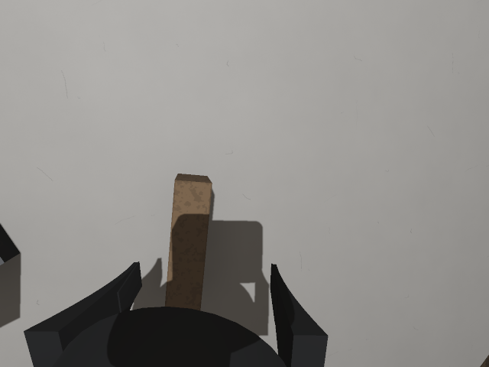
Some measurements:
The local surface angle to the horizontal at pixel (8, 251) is 90°.
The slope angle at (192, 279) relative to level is 0°.
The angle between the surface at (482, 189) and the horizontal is 0°.
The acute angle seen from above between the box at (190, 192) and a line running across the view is 84°.
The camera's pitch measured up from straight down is 14°.
